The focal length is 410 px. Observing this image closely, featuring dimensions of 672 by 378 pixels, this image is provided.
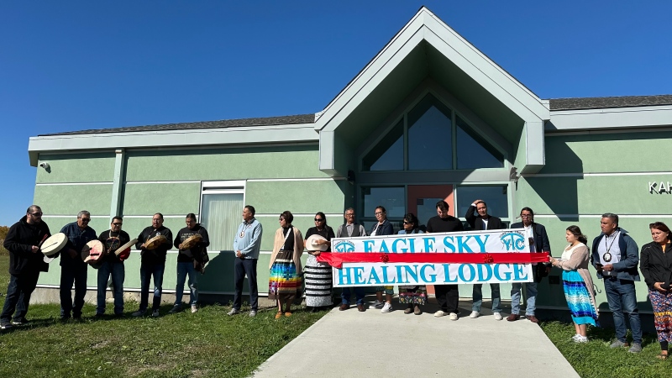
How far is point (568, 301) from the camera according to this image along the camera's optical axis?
20.0ft

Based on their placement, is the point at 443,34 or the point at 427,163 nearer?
the point at 443,34

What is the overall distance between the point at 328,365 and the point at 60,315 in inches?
233

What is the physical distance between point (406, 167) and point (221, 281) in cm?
469

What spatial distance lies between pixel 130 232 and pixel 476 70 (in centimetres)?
822

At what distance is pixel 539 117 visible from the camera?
6.97 metres

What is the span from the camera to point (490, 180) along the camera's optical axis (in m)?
8.43

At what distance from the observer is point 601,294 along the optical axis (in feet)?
23.8

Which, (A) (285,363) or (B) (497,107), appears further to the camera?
(B) (497,107)

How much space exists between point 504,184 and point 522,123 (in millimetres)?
1652

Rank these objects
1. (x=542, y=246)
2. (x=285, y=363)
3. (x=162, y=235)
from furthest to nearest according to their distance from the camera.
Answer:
(x=162, y=235), (x=542, y=246), (x=285, y=363)

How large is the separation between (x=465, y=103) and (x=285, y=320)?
5718 mm

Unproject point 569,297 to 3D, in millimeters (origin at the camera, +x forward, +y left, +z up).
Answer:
(6012, -3439, -1599)

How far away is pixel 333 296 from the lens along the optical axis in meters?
7.49

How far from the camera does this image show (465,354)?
4914 millimetres

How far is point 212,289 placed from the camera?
29.0 feet

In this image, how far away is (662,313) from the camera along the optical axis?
17.3 ft

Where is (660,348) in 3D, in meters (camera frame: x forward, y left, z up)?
(5.68, -4.51, -2.21)

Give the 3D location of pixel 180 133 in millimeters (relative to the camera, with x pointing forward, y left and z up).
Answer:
(9398, 3581, 1284)

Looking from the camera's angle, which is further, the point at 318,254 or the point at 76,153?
the point at 76,153

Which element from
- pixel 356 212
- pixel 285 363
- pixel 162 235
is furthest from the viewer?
pixel 356 212

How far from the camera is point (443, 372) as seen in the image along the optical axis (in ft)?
14.4

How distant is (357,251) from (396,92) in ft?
11.7
